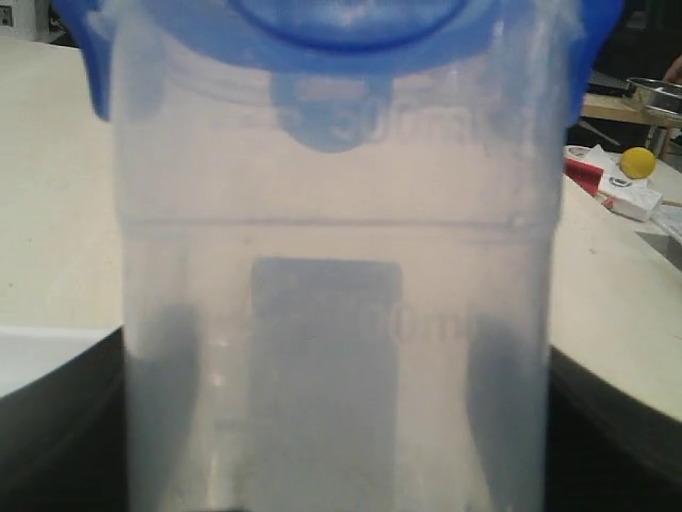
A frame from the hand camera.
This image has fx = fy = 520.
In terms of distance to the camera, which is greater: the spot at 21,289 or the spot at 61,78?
The spot at 61,78.
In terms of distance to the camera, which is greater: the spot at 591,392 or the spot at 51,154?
The spot at 51,154.
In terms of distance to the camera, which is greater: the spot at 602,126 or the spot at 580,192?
The spot at 602,126.
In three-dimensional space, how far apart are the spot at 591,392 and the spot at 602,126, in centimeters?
114.2 centimeters.
